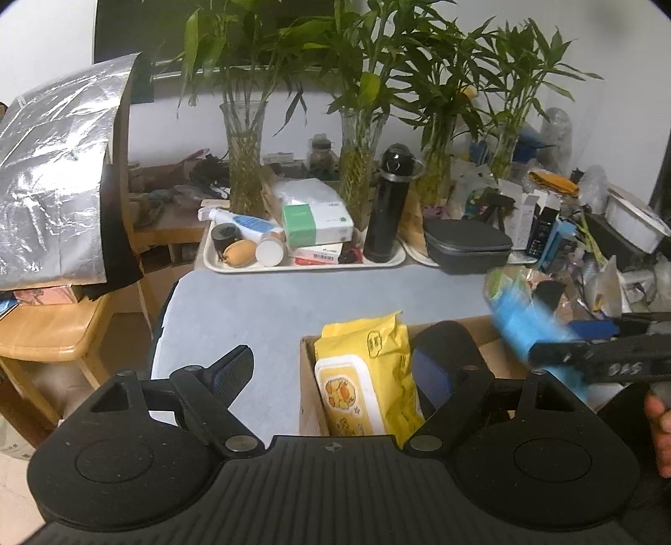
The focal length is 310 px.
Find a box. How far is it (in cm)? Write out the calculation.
Pixel: (325, 222)
Endpoints: (284, 227), (352, 221)
Apparent size = sqrt((352 - 284)^2 + (227 - 221)^2) = 68 px
True size: about 13.3 cm
Depth = focal length * true size / apparent size = 310 * 13.3 / 68 = 60.6 cm
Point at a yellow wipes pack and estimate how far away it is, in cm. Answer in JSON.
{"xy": [367, 387], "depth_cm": 19.6}
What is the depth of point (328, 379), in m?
0.22
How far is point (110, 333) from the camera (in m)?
0.93
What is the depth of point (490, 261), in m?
0.63
